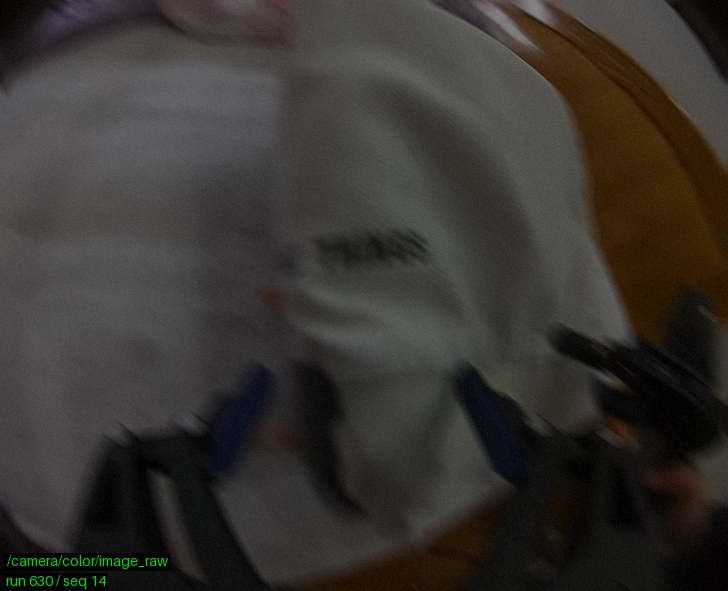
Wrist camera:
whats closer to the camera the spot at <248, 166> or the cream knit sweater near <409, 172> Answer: The cream knit sweater near <409, 172>.
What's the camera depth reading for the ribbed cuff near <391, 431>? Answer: About 3.7in.
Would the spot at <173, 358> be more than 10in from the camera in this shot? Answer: No.
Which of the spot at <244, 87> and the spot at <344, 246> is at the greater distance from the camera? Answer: The spot at <244, 87>.
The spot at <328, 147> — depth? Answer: About 3.3in.
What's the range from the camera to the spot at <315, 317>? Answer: About 3.4in.
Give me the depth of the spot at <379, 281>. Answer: About 3.5in.
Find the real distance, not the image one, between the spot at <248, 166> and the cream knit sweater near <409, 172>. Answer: About 7.0in.
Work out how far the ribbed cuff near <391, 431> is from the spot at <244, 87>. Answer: About 14.7in.
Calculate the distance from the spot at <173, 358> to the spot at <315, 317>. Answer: About 4.5in.
